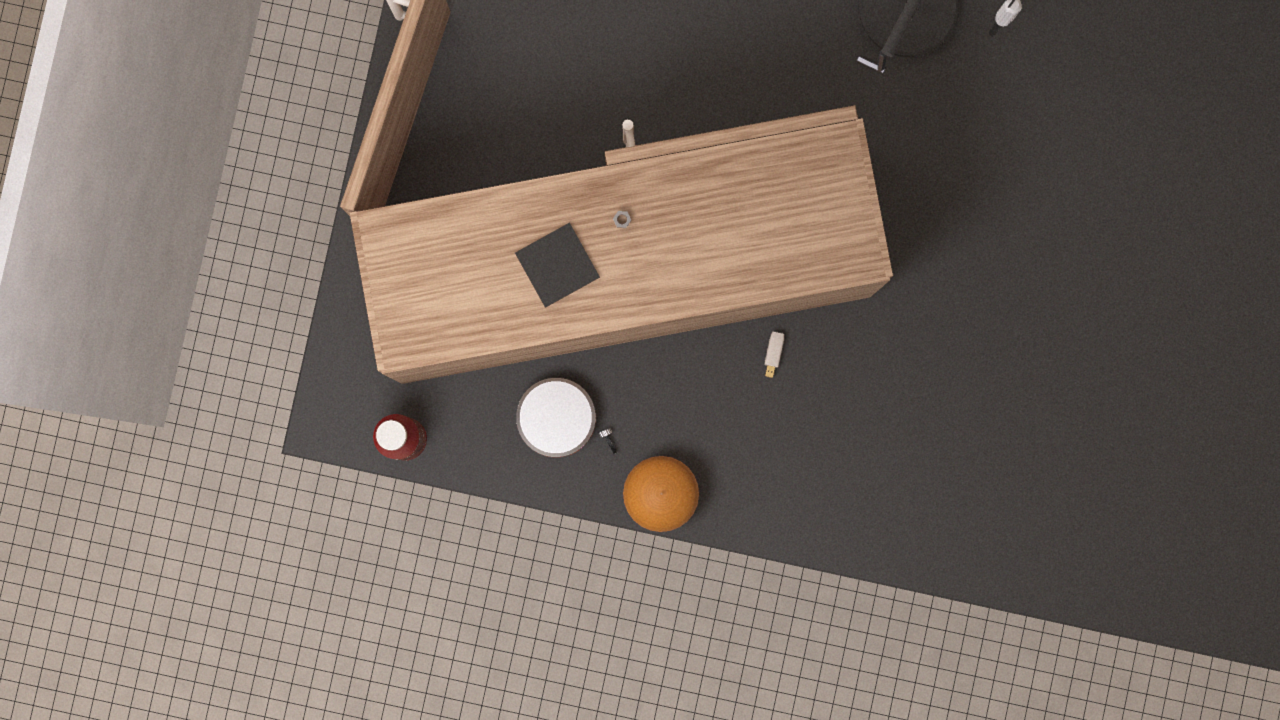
The camera depth at the plug at x=773, y=353 is 2.53 m.
Looking through the camera, the point at x=38, y=330 is about 2.58 m away.
The camera's distance to the point at x=358, y=77 comes out to 3.38 m.
The vector from the point at x=289, y=378 to the screwdriver at x=1005, y=15 has a length of 1.36 m.
The distance between the lens and the tile at x=557, y=265 is 2.34 m.
